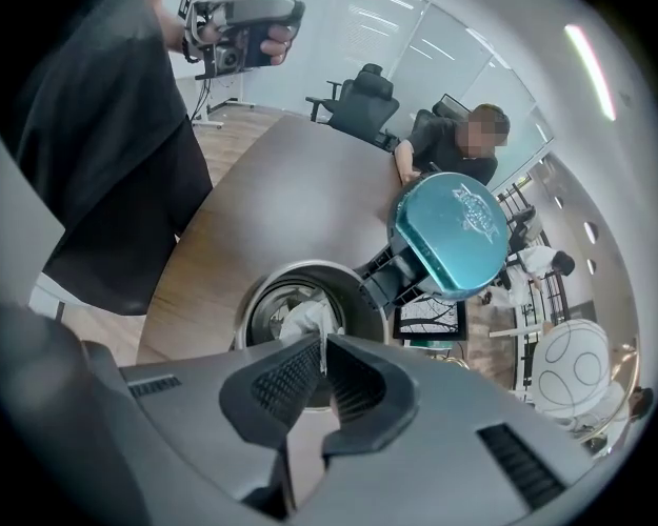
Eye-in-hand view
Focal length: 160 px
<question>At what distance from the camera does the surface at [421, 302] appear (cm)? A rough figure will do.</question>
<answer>Around 29cm.</answer>
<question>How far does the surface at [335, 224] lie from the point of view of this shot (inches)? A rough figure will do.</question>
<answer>Around 15in.</answer>
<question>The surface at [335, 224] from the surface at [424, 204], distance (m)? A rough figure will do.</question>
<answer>Around 0.31m.</answer>
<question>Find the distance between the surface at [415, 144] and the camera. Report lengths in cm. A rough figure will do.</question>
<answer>Around 64cm.</answer>
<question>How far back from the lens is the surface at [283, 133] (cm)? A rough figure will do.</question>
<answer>Around 48cm.</answer>
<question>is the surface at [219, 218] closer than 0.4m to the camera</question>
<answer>Yes.</answer>
